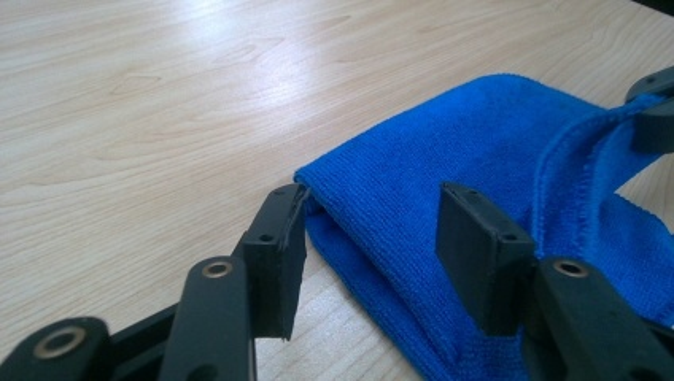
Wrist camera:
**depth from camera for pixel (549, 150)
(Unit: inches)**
5.2 inches or so.

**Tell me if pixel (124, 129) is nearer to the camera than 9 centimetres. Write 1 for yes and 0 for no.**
0

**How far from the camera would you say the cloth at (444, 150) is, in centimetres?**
I'd estimate 17.2 centimetres.

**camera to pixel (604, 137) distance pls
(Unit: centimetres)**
Somewhere near 12.6 centimetres.

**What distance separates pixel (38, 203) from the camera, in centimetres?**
The camera is 16.3 centimetres from pixel (38, 203).

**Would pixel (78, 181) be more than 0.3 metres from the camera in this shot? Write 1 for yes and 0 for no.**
0

